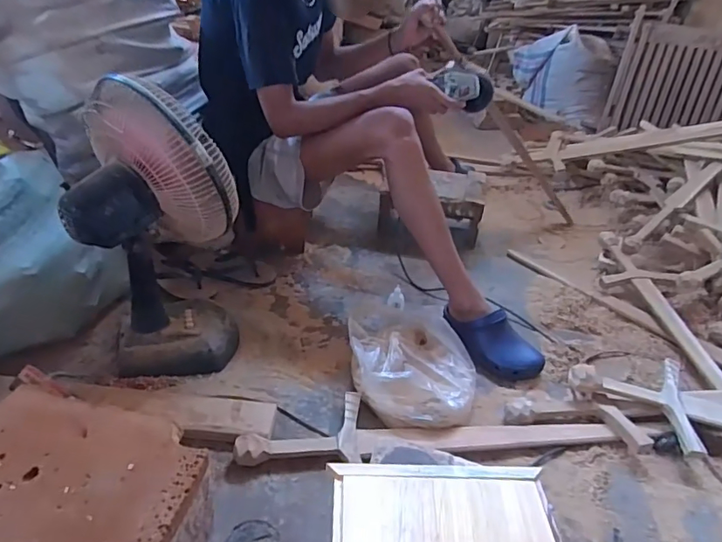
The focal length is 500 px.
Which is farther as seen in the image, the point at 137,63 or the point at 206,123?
the point at 206,123

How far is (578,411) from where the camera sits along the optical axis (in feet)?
3.380

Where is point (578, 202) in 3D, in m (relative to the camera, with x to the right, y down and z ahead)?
(0.816, -0.257, 1.872)

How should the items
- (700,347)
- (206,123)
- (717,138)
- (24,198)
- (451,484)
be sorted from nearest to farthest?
(451,484), (24,198), (700,347), (206,123), (717,138)

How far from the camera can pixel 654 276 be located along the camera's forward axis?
137.7cm

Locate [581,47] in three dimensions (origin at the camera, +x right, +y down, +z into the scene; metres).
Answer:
(1.082, -1.096, 2.451)

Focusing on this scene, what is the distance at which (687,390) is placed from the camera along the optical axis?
1.151 m

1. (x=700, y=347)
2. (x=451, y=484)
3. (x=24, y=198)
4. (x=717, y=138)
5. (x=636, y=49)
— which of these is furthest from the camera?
(x=636, y=49)

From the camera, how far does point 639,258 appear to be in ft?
5.236

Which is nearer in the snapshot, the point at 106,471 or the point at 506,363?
the point at 106,471

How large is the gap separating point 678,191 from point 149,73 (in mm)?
1631

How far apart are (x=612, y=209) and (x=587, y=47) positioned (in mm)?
1123

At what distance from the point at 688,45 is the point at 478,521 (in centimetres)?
238.1

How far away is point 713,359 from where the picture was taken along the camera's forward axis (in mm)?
1143

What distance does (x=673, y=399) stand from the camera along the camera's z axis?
3.294 ft

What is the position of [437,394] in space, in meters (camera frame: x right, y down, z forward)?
(0.149, 0.239, 0.964)

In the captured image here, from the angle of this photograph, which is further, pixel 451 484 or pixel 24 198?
pixel 24 198

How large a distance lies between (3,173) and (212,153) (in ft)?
1.443

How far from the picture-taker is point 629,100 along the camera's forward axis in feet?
7.536

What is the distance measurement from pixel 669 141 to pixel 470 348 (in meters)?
1.237

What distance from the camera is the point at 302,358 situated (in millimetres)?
1130

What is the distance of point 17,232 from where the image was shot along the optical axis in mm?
960

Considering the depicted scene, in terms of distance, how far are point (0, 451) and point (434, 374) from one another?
74.3cm
